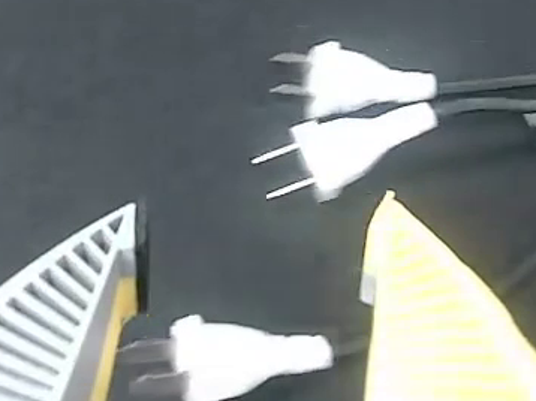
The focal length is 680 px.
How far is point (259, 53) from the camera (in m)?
0.234
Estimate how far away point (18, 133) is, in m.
0.212
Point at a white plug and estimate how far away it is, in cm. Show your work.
Location: (342, 148)
Edge pixels: (341, 119), (351, 181)
Size in the image = √((351 − 341)² + (181 − 119)²) = 63 px
Physical size ≈ 2.0 cm
Distance from the camera = focal length × physical size / size in the image = 680 × 2.0 / 63 = 21.6 cm
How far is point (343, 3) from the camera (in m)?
0.247
